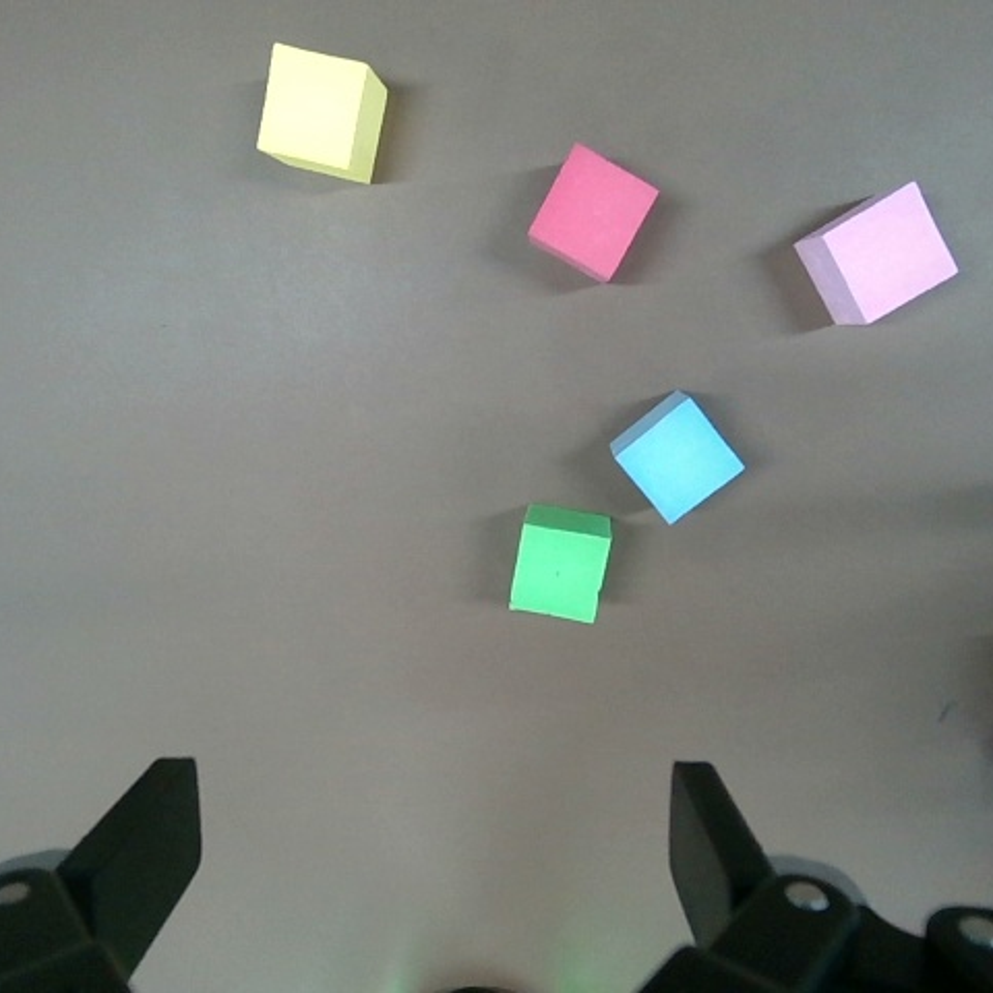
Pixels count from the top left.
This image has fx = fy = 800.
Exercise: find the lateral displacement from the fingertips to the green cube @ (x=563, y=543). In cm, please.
Approximately 6.3 cm to the right.
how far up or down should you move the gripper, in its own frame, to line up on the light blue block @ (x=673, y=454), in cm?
Go 6.4 cm up.
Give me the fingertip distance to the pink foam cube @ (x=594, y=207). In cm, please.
41.4 cm, roughly.
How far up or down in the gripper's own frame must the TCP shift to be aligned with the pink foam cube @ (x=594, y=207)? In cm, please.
It's 21.5 cm up in the gripper's frame.
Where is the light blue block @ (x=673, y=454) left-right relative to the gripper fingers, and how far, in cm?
It comes to 13.2 cm to the right.
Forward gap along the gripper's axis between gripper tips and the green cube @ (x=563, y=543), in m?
That'd be 0.375 m.
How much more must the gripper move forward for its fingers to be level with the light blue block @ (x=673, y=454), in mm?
361 mm more.
